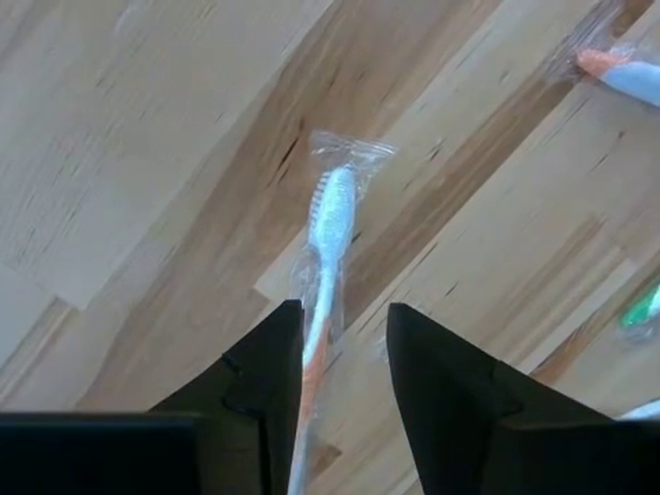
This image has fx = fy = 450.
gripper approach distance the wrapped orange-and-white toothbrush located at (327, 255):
6.5 centimeters
